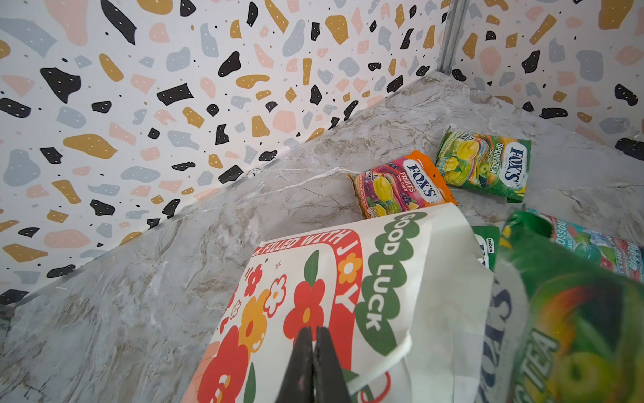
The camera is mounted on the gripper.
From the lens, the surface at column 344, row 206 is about 457 mm away.
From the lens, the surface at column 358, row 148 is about 547 mm away.
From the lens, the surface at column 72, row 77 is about 334 mm away.
